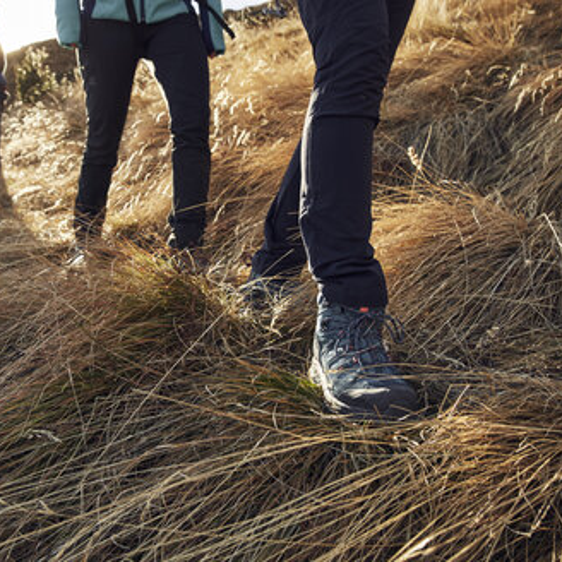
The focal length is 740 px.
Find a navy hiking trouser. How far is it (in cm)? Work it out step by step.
Position in the image: (113, 105)
Opposite edges: (143, 24), (173, 245)
Size in pixels = √((173 - 143)² + (245 - 24)²) = 223 px
Physical size ≈ 76.1 cm
Distance = focal length · physical size / size in pixels = 740 · 76.1 / 223 = 252.5 cm
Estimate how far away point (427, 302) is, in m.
1.92
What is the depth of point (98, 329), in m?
1.81
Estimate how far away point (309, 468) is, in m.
1.50
